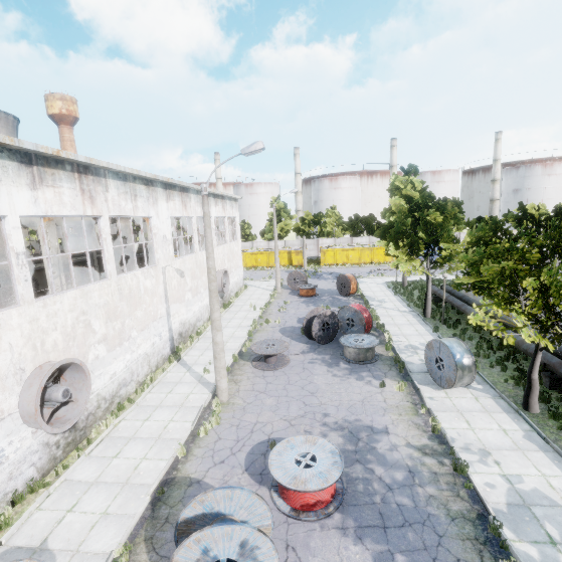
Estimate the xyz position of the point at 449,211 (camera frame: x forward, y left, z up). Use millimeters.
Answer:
(20915, -10992, 4512)

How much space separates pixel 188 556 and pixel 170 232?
15.9 metres

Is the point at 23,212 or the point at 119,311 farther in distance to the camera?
the point at 119,311

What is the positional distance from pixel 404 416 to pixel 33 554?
1147cm

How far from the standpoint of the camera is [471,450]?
1028 centimetres

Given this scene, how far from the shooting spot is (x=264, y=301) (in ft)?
99.1

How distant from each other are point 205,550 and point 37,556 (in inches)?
194

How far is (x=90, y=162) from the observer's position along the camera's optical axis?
1173 centimetres

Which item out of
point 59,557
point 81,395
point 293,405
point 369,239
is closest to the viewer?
point 59,557

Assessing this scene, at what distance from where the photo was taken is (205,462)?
10.3 meters

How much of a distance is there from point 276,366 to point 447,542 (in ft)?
33.2

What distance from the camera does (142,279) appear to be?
15.8m

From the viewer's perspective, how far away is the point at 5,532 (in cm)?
830

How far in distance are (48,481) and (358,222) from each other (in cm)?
5622

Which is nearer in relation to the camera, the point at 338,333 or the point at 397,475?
the point at 397,475

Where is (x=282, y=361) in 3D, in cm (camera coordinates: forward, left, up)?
(1720, -5, -428)

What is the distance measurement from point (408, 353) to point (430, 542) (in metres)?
10.7

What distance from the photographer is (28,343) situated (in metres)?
9.57

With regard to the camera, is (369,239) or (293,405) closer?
(293,405)

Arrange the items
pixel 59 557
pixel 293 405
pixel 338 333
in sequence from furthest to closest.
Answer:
pixel 338 333 → pixel 293 405 → pixel 59 557

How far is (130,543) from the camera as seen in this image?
310 inches

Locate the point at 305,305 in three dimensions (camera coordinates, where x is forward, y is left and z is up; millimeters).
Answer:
(28097, -2103, -2106)

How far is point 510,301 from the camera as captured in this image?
1111cm
